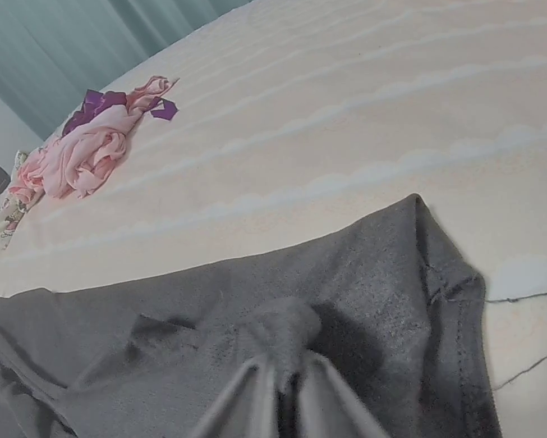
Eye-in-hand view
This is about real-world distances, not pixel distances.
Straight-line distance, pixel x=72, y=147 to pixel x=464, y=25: 51.1 cm.
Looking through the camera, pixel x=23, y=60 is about 150.3 cm away.
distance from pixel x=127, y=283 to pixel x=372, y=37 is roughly 32.3 cm
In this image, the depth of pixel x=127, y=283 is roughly 17.9 cm.
